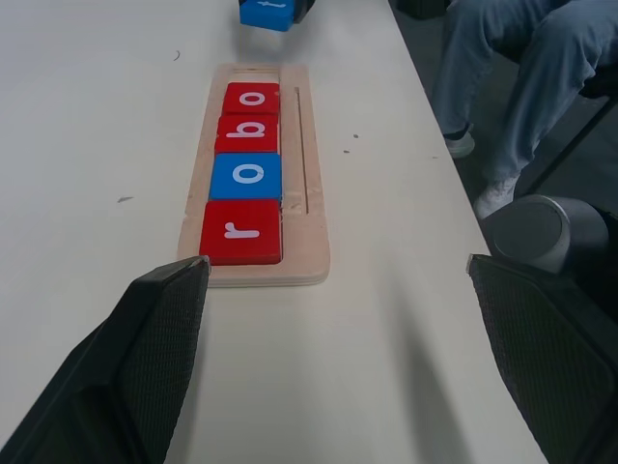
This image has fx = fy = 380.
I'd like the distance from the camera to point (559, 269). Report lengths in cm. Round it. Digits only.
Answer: 31
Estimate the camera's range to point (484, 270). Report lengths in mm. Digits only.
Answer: 95
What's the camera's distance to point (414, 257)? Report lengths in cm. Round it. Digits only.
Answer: 18
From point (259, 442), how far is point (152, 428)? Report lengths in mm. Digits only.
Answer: 72
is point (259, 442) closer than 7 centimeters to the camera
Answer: no
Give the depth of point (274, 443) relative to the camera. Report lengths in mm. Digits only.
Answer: 129
